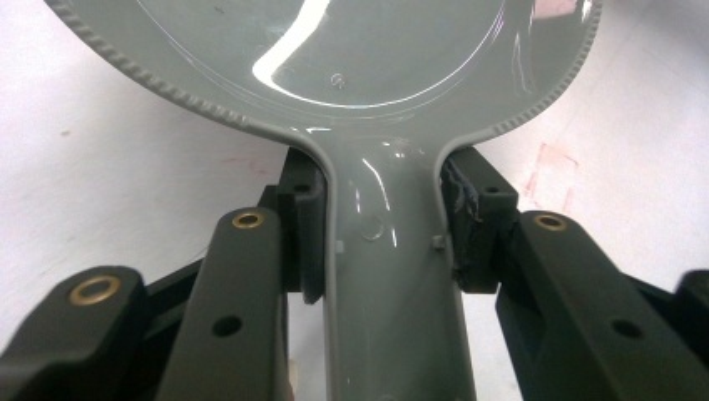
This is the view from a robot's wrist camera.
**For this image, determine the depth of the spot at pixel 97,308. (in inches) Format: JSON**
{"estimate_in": 2.2}

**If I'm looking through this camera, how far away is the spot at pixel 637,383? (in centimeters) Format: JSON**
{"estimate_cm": 4.6}

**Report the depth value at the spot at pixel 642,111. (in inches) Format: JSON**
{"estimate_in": 9.7}

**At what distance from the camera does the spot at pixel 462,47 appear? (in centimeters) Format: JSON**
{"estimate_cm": 12.5}

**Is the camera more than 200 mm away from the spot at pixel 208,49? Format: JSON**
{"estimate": false}

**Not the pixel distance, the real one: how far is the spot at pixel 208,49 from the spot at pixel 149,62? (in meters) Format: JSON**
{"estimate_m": 0.023}

